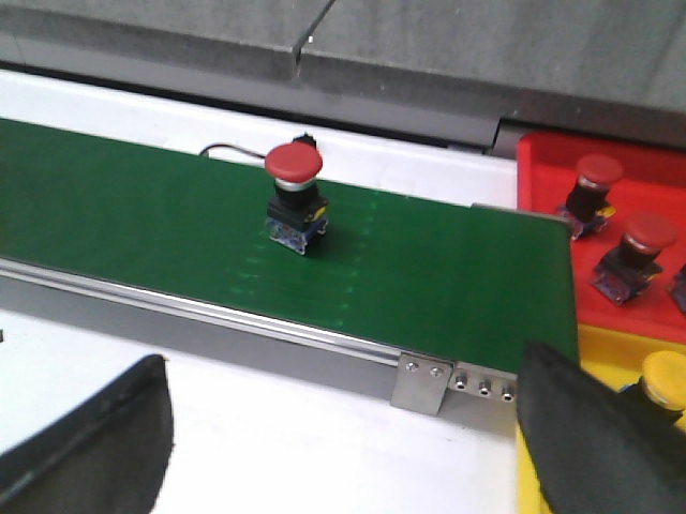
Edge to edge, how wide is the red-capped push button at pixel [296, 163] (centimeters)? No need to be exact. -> about 4 cm
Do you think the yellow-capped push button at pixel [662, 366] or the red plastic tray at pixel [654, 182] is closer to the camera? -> the yellow-capped push button
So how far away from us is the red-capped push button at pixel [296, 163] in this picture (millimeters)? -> about 342 mm
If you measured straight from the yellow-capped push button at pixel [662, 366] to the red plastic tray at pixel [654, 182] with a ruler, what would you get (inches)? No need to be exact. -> about 12 in
